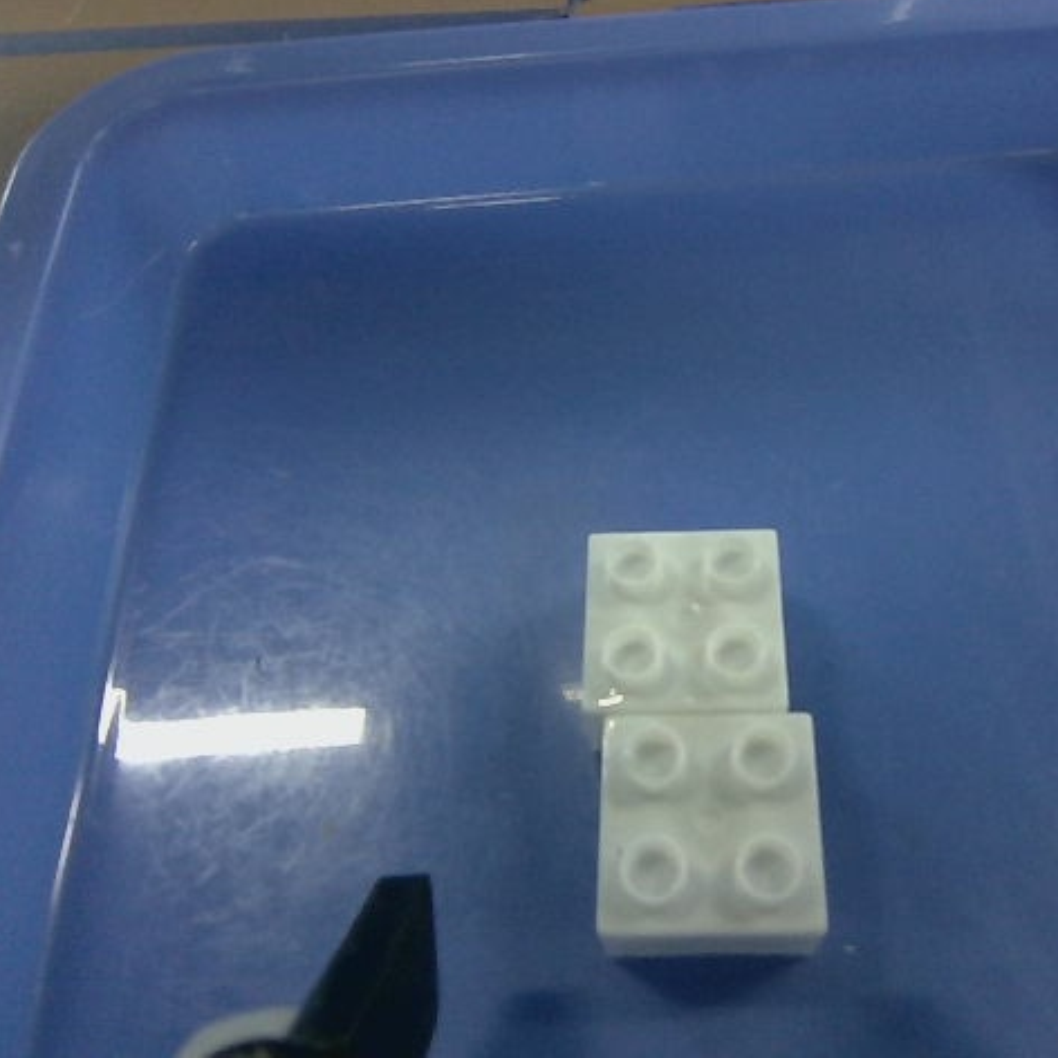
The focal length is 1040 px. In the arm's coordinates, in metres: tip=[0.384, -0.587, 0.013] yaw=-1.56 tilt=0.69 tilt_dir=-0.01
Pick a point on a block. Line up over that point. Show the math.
Block: pixel (711, 839)
Going straight down, the gripper lands at: (744, 895)
Error right in the image ≈ -0.005 m
Error up in the image ≈ 0.004 m
Image right, in the arm's axes = (cos(yaw), sin(yaw)) = (cos(-1.56), sin(-1.56)) = (0.011, -1.000)
Image up, in the arm's axes = (-sin(yaw), cos(yaw)) = (1.000, 0.011)
Move = error right × image right + error up × image up = -0.005 × (0.011, -1.000) + 0.004 × (1.000, 0.011) = (0.004, 0.005) m
Target = tip + move = (0.384, -0.587) + (0.004, 0.005) = (0.388, -0.582) m
Distance to move = √(0.004² + 0.005²) = 0.006 m
Lined up to begin with (within 0.02 m)? 0.006 < 0.02, so yes
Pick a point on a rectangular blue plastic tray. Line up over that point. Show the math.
Rectangular blue plastic tray: pixel (980, 294)
Going straight down, the gripper lands at: (744, 895)
Error right in the image ≈ 0.058 m
Error up in the image ≈ 0.125 m
Image right, in the arm's axes = (cos(yaw), sin(yaw)) = (cos(-1.56), sin(-1.56)) = (0.011, -1.000)
Image up, in the arm's axes = (-sin(yaw), cos(yaw)) = (1.000, 0.011)
Move = error right × image right + error up × image up = 0.058 × (0.011, -1.000) + 0.125 × (1.000, 0.011) = (0.126, -0.057) m
Target = tip + move = (0.384, -0.587) + (0.126, -0.057) = (0.510, -0.644) m
Distance to move = √(0.126² + (-0.057)²) = 0.138 m
Lined up to begin with (within 0.02 m)? 0.138 ≥ 0.02, so no
